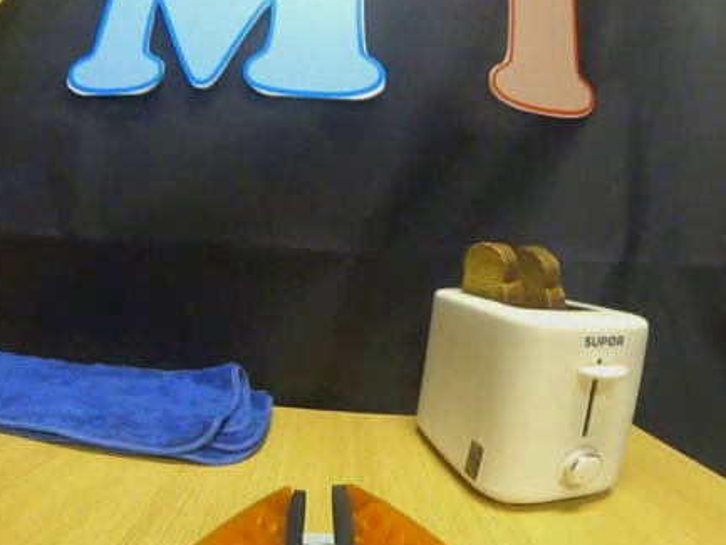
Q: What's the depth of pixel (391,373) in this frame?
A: Estimated at 57.0 centimetres.
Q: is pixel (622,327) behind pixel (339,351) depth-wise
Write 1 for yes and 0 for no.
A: 0
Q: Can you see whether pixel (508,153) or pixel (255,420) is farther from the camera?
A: Pixel (508,153) lies farther out.
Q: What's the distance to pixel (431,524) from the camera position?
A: Maybe 32.6 centimetres.
